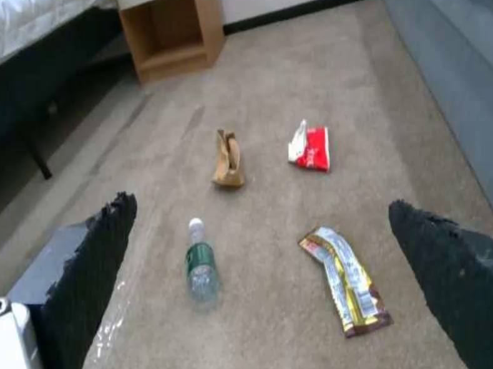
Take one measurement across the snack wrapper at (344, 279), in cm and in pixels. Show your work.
Actual size: about 7.0 cm
Endpoints: (328, 288), (365, 269)
Apparent size = sqrt((365 - 328)^2 + (288 - 269)^2) = 42 px
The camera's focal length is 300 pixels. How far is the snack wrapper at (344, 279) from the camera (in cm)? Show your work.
Distance from the camera = focal length * actual size / apparent size = 300 * 7.0 / 42 = 50.0 cm
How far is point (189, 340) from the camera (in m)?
0.545
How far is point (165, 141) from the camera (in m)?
1.084
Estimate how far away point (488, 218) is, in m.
0.547
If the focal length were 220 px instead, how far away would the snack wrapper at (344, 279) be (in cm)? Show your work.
Distance from the camera = focal length * actual size / apparent size = 220 * 7.0 / 42 = 36.7 cm
